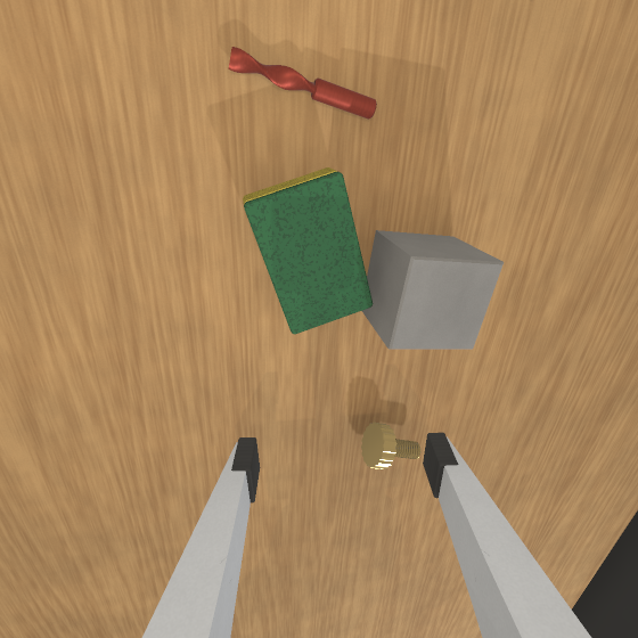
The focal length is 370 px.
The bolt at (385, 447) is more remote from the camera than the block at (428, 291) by 3.7 inches.
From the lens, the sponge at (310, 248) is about 8.8 inches away.
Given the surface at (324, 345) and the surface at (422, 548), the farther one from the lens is the surface at (422, 548).
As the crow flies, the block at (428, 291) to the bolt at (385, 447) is 6.1 inches.
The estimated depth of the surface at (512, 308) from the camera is 12.4 inches.
